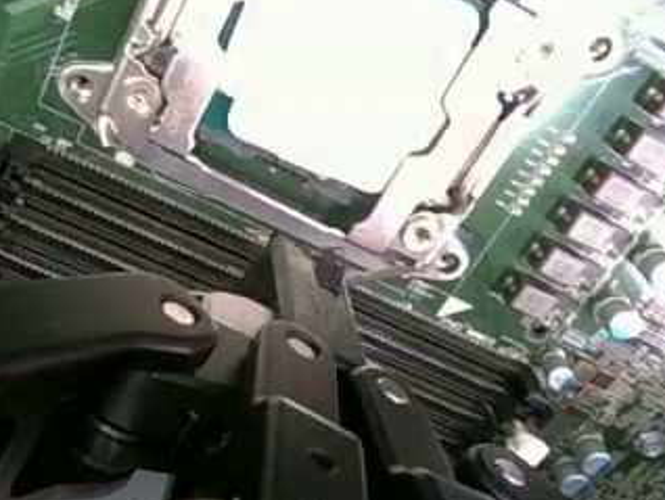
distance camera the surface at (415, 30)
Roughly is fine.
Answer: It's roughly 17 centimetres from the lens.
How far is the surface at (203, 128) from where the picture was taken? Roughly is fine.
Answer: The camera is 18 centimetres from the surface at (203, 128).
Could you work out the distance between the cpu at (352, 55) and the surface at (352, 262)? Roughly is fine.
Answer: Close to 5 centimetres.
